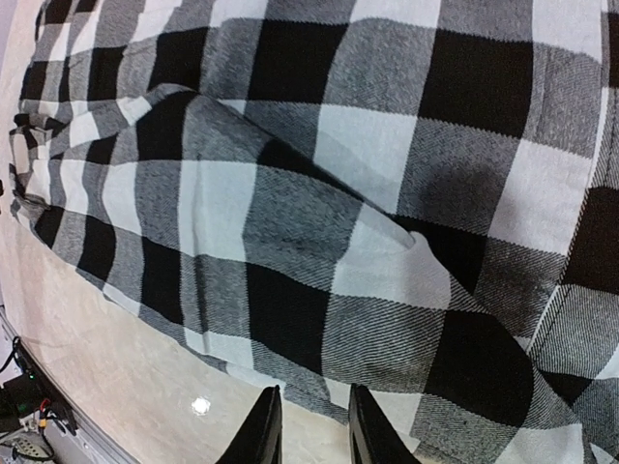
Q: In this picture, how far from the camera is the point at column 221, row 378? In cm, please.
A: About 18.6 cm
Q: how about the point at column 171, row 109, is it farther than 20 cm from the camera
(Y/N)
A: N
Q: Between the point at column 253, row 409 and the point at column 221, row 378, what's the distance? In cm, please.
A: About 12.5 cm
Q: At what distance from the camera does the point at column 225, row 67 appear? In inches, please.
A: About 5.4 in
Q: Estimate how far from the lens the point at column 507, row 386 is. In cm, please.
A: About 8.9 cm
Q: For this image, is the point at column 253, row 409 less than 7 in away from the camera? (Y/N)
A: Y
